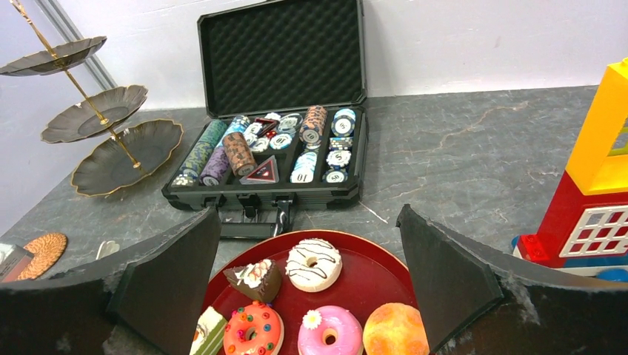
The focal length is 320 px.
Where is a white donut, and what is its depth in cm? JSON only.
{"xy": [315, 260], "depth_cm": 41.2}
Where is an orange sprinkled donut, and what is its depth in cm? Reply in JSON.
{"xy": [254, 329], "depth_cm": 35.6}
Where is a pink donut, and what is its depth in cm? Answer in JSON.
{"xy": [330, 332], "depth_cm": 33.6}
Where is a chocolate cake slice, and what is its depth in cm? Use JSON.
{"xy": [254, 279], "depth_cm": 37.8}
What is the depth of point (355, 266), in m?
0.407
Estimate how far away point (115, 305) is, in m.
0.070
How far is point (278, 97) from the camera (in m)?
0.641
